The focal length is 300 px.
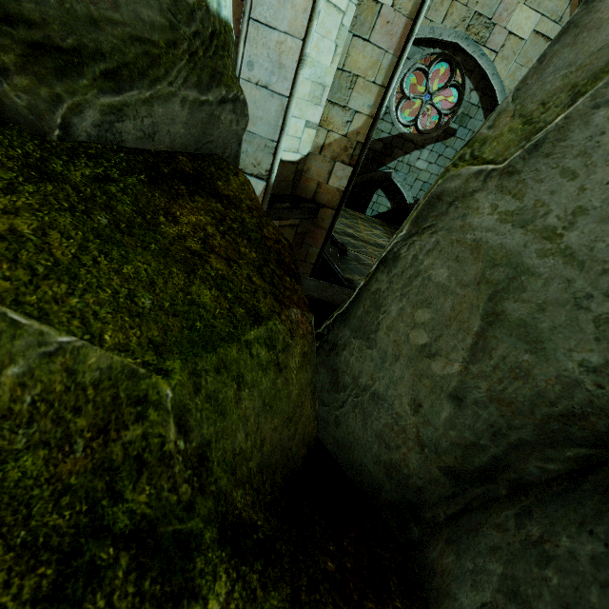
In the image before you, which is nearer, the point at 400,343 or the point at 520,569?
the point at 520,569

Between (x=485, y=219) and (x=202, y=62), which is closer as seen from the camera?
(x=485, y=219)

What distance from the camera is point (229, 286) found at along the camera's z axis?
117cm

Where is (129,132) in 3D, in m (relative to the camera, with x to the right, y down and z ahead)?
(-0.73, -0.71, 1.27)

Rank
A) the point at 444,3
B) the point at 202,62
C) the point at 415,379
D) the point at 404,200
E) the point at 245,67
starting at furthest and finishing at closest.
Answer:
1. the point at 404,200
2. the point at 444,3
3. the point at 245,67
4. the point at 202,62
5. the point at 415,379

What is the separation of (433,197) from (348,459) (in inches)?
55.6

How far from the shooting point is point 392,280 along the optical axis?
141 centimetres

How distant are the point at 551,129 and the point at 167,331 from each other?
1310mm

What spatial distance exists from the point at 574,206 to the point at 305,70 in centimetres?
470

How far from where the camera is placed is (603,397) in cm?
87

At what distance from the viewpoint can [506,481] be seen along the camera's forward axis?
107 cm

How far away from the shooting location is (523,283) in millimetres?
982

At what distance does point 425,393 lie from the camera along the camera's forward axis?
125 cm

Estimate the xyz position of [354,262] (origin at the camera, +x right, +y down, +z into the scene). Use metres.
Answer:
(1.64, -1.39, 9.99)

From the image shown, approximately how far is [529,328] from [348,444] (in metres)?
1.13

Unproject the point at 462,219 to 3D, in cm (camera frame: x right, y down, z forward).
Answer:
(60, -32, 115)

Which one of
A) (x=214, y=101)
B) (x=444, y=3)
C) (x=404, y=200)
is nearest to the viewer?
(x=214, y=101)

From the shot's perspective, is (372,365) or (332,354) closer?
(372,365)

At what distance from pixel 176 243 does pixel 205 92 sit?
2.87 ft

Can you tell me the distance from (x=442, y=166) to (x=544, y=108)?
14.5m

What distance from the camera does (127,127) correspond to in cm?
125

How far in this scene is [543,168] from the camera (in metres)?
0.95

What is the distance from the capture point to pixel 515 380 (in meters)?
1.00
